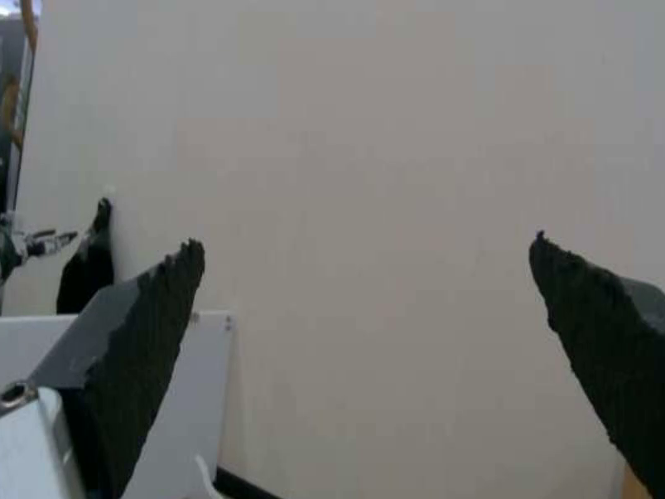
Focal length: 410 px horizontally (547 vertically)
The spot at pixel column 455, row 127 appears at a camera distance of 89.8 cm.
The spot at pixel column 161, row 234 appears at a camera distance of 125.4 cm.
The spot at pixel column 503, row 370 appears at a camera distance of 83.4 cm.
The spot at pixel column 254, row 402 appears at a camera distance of 109.0 cm.
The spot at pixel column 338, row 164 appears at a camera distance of 101.7 cm.
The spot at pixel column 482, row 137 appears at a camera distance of 87.2 cm.
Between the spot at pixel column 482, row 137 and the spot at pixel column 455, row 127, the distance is 6.0 cm.
